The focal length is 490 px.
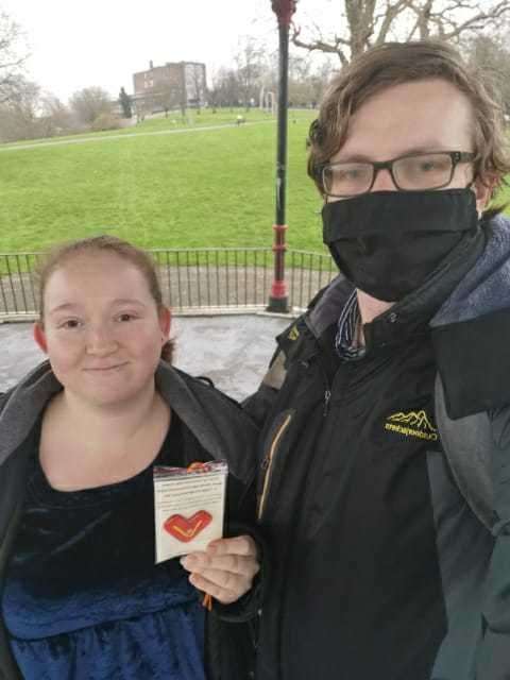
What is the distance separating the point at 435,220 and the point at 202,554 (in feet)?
3.18

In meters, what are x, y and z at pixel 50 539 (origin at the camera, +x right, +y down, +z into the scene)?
(-0.53, 0.52, 1.29)

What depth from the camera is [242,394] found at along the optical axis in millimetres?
5242

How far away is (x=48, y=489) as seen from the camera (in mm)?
1313

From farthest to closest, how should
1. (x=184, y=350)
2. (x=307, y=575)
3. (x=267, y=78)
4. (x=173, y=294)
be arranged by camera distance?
1. (x=267, y=78)
2. (x=173, y=294)
3. (x=184, y=350)
4. (x=307, y=575)

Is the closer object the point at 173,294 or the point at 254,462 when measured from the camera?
the point at 254,462

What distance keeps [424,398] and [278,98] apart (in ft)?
21.8

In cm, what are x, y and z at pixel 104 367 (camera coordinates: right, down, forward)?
(-39, 7, 127)

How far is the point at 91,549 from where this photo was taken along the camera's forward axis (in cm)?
130

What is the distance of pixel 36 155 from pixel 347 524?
3177cm

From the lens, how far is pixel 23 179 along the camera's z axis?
24156 mm

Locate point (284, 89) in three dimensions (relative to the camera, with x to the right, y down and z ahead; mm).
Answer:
(393, -3365, 6645)

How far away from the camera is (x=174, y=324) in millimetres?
7090

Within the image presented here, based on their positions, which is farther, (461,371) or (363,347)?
(363,347)

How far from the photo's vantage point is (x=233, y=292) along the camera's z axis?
31.0 ft

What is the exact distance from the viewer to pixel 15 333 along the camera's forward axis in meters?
6.84

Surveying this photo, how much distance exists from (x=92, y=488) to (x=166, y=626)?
17.5 inches

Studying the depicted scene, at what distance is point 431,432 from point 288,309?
6.49m

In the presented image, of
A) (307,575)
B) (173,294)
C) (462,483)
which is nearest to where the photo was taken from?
(462,483)

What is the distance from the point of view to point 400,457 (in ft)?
3.44

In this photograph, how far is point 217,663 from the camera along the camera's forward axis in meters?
1.44

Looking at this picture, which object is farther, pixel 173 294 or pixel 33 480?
pixel 173 294

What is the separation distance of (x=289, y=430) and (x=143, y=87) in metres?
72.2
